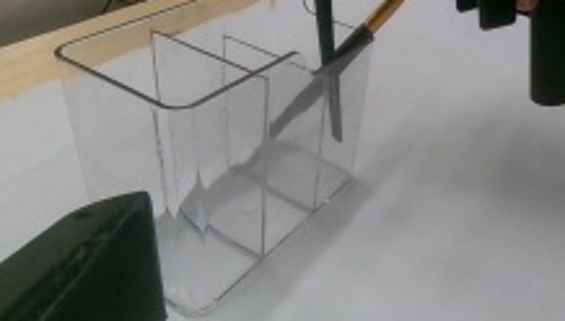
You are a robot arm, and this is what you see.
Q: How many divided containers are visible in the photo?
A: There is one divided container visible.
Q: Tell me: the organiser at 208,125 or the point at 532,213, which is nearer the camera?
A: The organiser at 208,125
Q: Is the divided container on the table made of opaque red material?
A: No, the divided container is transparent and colourless.
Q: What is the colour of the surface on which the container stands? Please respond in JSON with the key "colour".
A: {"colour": "white"}
